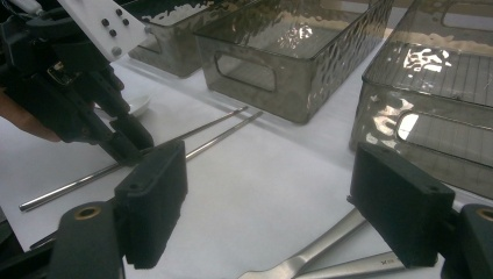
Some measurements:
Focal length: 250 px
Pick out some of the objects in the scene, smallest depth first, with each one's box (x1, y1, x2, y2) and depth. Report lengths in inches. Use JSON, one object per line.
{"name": "silver metal tongs", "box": [240, 208, 405, 279], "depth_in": 6.6}
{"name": "clear gray plastic bin", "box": [351, 0, 493, 199], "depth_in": 6.6}
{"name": "clear gray plastic bin", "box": [195, 0, 392, 123], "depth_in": 9.0}
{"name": "clear gray plastic bin", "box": [124, 0, 250, 78], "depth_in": 13.4}

